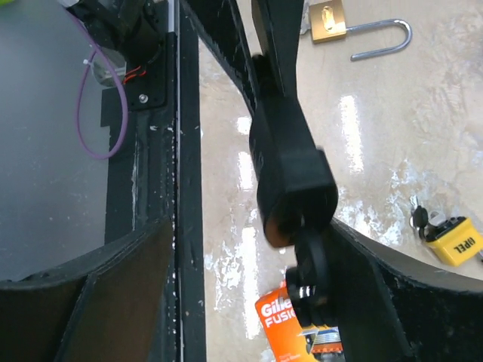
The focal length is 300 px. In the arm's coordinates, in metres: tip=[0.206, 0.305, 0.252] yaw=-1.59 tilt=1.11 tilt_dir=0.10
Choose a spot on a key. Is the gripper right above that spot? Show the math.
Key: pixel (419, 218)
Going straight down, the gripper lands at: (290, 239)
Gap right in the picture ~ 0.146 m
Gap up in the picture ~ 0.022 m
Picture right, in the arm's axes = (cos(yaw), sin(yaw)) = (cos(-1.59), sin(-1.59)) = (-0.019, -1.000)
Picture up, in the arm's axes = (-sin(yaw), cos(yaw)) = (1.000, -0.019)
Move = gap right * picture right + gap up * picture up = 0.146 * (-0.019, -1.000) + 0.022 * (1.000, -0.019) = (0.019, -0.146) m
Goal = tip + move = (0.206, 0.305) + (0.019, -0.146) = (0.225, 0.159) m
Length of the move = sqrt(0.019**2 + (-0.146)**2) = 0.147 m
Lined up (within 0.02 m)? 0.147 >= 0.02, so no
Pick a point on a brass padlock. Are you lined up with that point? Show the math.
Brass padlock: pixel (328, 21)
Going straight down, the gripper lands at: (290, 239)
Gap right in the picture ~ 0.062 m
Gap up in the picture ~ 0.292 m
Picture right, in the arm's axes = (cos(yaw), sin(yaw)) = (cos(-1.59), sin(-1.59)) = (-0.019, -1.000)
Picture up, in the arm's axes = (-sin(yaw), cos(yaw)) = (1.000, -0.019)
Move = gap right * picture right + gap up * picture up = 0.062 * (-0.019, -1.000) + 0.292 * (1.000, -0.019) = (0.291, -0.068) m
Goal = tip + move = (0.206, 0.305) + (0.291, -0.068) = (0.497, 0.237) m
Length of the move = sqrt(0.291**2 + (-0.068)**2) = 0.299 m
Lined up (within 0.02 m)? 0.299 >= 0.02, so no
